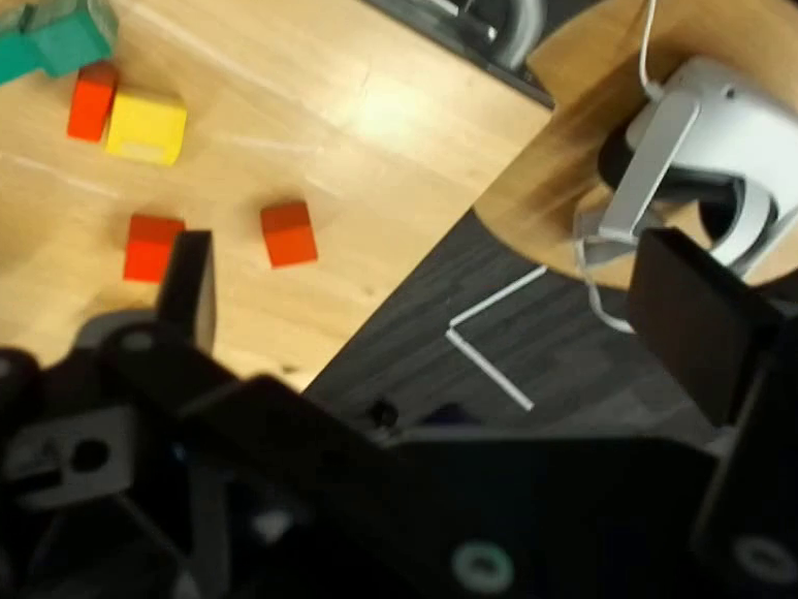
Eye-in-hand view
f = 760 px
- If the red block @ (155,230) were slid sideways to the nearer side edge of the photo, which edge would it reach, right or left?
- left
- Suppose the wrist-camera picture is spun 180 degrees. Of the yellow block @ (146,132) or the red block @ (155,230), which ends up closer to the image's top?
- the red block
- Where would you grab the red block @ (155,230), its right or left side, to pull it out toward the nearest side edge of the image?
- left
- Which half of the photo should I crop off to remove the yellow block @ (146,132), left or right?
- left
